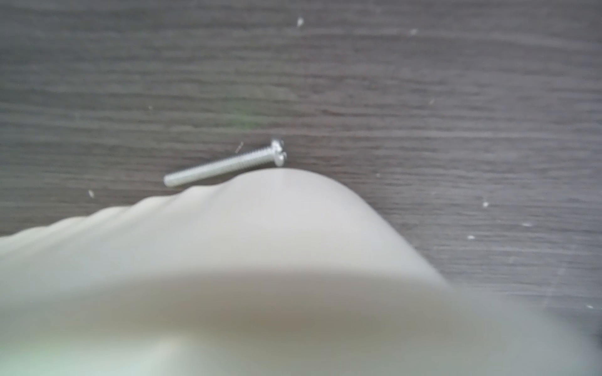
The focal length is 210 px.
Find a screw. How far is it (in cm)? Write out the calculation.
Position in the image: (268, 154)
Opposite edges: (177, 171), (283, 151)
Apparent size = √((283 − 177)² + (171 − 151)²) = 108 px
Real size ≈ 4.0 cm
Depth = focal length × real size / apparent size = 210 × 4.0 / 108 = 7.8 cm
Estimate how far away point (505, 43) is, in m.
0.063
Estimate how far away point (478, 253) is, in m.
0.090
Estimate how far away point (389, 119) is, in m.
0.071
